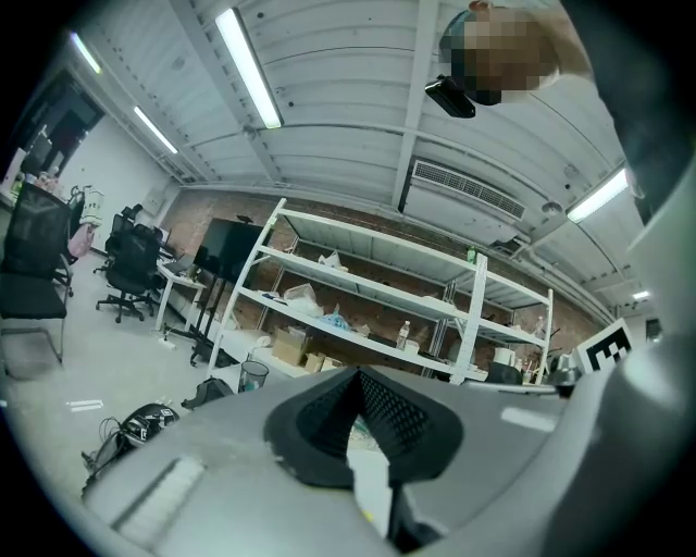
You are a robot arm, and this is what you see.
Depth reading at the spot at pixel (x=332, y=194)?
1.97 meters
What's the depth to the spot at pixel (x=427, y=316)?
1.57 meters
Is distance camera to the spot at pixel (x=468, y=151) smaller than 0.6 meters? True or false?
False
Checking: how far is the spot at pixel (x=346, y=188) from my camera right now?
2.17 meters
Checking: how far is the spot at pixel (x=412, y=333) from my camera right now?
1.64 meters
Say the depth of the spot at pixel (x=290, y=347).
1.16 meters
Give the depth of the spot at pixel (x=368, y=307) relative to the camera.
1.74 meters
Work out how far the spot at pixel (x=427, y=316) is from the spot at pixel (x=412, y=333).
0.25 meters
